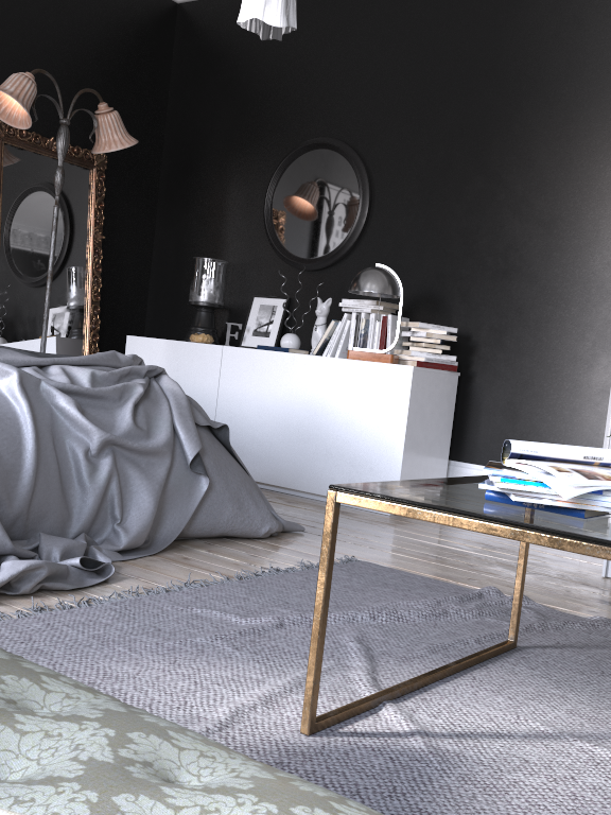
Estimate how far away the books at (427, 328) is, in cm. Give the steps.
Endpoints: (402, 324), (457, 331)
Real size ~ 34.0 cm
Apparent size = sqrt((457 - 402)**2 + (331 - 324)**2) = 55 px
Focal length ~ 940 px
Depth = focal length * real size / apparent size = 940 * 34.0 / 55 = 581.1 cm
